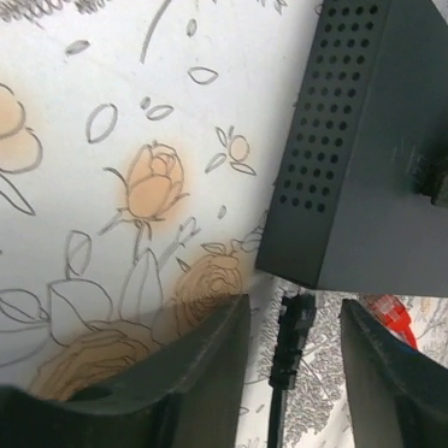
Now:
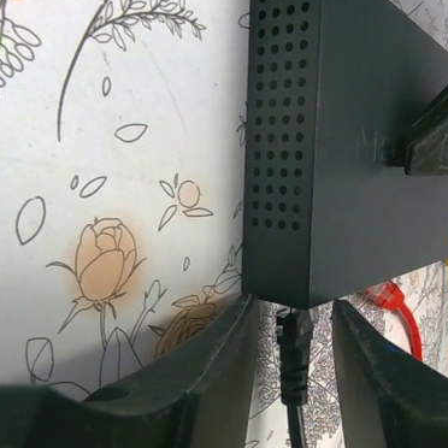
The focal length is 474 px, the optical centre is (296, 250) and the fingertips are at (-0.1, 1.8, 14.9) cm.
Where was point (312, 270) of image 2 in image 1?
[327, 256]
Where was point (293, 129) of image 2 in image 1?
[338, 118]
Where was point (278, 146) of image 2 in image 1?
[321, 131]
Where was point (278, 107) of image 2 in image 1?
[329, 96]
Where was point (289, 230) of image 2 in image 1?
[314, 211]
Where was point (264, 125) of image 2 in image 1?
[311, 111]
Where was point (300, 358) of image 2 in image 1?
[296, 342]
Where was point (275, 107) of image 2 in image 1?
[325, 96]
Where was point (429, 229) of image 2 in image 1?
out of view
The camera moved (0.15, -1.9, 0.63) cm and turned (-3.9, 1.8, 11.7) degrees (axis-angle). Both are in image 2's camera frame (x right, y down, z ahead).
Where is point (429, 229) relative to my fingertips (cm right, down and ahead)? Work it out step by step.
In image 1: out of view, so can't triangulate
Depth by eye ~ 22.0 cm
Right of the camera = (x - centre x) * depth / focal length = (429 - 296) * 22.0 / 474 = 6.2 cm
Down from the camera = (y - centre y) * depth / focal length = (229 - 250) * 22.0 / 474 = -1.0 cm
Offset = (right, down, depth) - fingertips = (6.2, -1.0, 22.0) - (-0.1, 1.8, 14.9) = (6.3, -2.8, 7.1) cm
Would closing now pinch that exact spot? no
